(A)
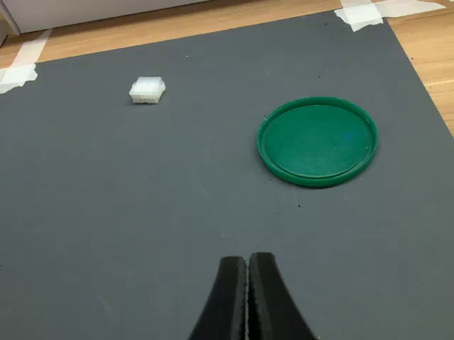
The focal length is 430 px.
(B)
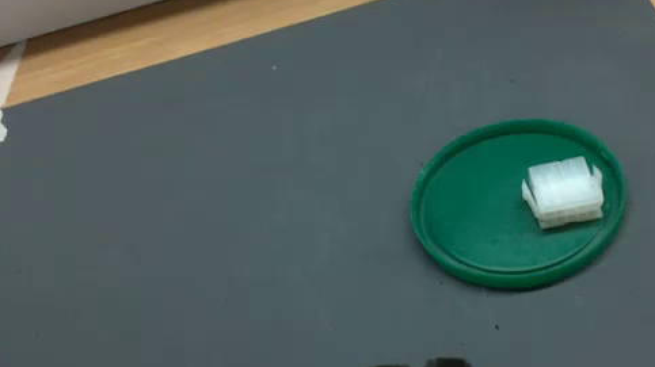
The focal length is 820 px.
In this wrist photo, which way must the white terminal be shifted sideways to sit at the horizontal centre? left
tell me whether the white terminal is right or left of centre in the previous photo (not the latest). left
